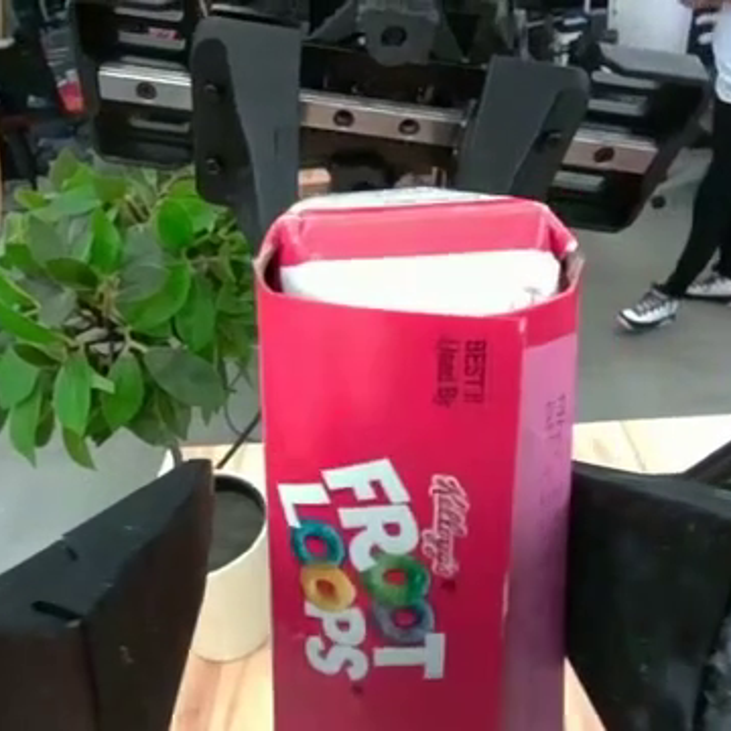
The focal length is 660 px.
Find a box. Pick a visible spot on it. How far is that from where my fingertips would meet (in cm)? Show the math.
Where the fingertips would meet: at (352, 487), depth ≈ 11.0 cm
Box: at (419, 508), depth ≈ 8.2 cm
Forward = object depth − fingertip depth = 8.2 − 11.0 = -2.8 cm
Right of the fingertips ≈ 0.6 cm
Down from the fingertips ≈ -0.2 cm
Straight-line distance = √(forward² + right² + down²) = √((-2.8)² + 0.6² + (-0.2)²) = 2.9 cm
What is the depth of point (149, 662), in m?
0.08
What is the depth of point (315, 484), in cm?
8.4
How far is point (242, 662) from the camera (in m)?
0.62
